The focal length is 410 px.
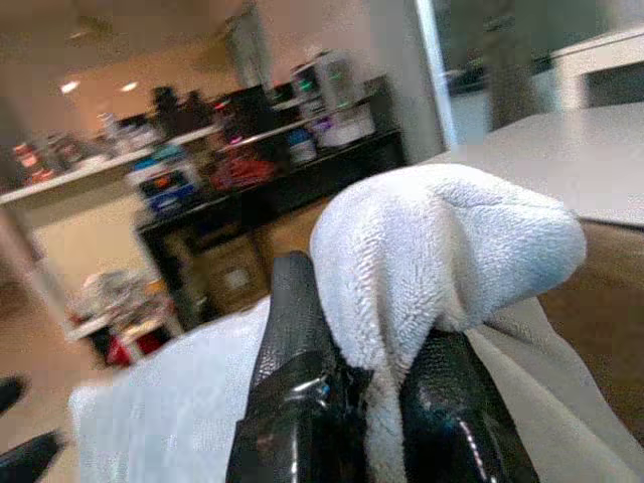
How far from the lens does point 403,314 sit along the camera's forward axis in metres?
0.06

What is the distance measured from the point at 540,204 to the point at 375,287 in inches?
1.46

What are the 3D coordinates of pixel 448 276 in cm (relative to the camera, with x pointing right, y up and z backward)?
(2.0, -0.6, -6.3)

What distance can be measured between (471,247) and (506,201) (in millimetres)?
11

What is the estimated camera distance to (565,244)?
0.237ft

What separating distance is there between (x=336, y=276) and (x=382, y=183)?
20 mm

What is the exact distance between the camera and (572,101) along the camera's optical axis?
1118mm

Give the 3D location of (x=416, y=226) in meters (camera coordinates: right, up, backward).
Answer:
(0.015, 0.002, -0.065)

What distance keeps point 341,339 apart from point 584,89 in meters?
1.30

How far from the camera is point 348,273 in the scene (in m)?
0.06

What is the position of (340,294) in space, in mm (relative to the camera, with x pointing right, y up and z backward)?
(3, -9, -65)

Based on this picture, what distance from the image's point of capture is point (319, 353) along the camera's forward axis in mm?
62

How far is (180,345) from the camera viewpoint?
0.464 feet

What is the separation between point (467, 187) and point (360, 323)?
32mm

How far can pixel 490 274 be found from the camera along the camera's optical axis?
0.07 meters

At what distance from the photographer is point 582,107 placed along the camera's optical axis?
1102 mm

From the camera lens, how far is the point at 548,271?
0.239 feet

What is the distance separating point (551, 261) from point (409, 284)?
1.16 inches
